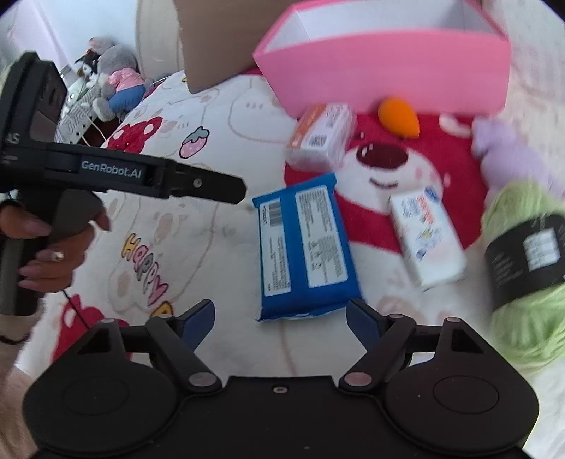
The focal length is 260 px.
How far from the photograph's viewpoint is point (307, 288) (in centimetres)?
19.3

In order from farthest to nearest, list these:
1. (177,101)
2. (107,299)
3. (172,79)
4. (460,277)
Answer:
(172,79) → (177,101) → (107,299) → (460,277)

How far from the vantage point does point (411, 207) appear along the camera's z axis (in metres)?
0.187

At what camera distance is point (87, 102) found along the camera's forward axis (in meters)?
0.797

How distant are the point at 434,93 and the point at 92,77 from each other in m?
1.432

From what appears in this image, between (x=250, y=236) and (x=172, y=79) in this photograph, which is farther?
(x=172, y=79)

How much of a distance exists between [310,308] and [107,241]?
0.357 m

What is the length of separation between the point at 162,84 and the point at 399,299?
0.824 m

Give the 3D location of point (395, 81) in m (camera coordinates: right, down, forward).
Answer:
(0.121, -0.169, 0.218)

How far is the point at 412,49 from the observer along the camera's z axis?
0.567ft

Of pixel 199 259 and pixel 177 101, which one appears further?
pixel 177 101

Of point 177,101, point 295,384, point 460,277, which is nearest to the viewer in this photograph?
point 295,384

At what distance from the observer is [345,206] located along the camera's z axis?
0.232 meters

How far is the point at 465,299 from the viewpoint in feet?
0.505

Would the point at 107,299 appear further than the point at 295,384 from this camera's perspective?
Yes

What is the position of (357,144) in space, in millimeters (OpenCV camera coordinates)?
(83, -106, 260)

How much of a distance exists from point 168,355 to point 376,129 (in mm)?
284

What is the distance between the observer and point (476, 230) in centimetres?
17.1

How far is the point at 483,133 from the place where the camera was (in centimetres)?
17.7

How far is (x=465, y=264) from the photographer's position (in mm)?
154

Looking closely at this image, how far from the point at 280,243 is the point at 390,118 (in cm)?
17.1

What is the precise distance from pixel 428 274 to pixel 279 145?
22.8cm

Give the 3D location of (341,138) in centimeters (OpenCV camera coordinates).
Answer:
(6.3, -10.7, 24.9)
